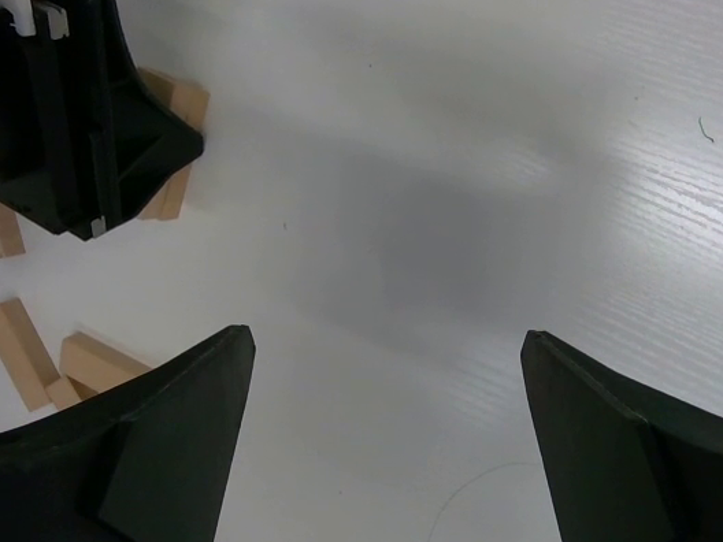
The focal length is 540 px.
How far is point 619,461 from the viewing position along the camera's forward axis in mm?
84

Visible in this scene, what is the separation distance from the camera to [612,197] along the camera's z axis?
23.1 centimetres

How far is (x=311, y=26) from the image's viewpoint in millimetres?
264

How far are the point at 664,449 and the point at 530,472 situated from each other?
8.76 inches

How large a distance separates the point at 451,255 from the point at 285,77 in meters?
0.123

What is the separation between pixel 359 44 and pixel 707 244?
0.596 feet

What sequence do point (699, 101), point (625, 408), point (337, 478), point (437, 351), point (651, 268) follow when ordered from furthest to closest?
1. point (337, 478)
2. point (437, 351)
3. point (651, 268)
4. point (699, 101)
5. point (625, 408)

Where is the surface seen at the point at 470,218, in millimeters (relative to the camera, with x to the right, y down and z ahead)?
(52, -25, 256)

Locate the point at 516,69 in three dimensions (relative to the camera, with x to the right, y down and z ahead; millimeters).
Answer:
(69, -90, 234)

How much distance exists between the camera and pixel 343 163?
27.3cm

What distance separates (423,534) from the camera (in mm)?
304

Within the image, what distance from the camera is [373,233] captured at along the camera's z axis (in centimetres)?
27.6

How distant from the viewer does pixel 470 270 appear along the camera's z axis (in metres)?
0.261

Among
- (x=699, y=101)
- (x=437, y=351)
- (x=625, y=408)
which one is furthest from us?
(x=437, y=351)

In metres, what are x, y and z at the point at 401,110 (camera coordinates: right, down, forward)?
(0.019, -0.077, 0.256)

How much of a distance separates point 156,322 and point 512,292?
216 millimetres

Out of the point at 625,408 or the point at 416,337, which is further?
the point at 416,337

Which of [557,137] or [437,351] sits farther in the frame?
[437,351]

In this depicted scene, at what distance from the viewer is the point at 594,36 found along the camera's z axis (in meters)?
0.220

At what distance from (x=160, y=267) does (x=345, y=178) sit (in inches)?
5.21

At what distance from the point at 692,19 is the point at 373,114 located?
0.463ft

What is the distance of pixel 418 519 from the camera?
0.303 m

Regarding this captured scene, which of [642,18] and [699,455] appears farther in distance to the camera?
[642,18]
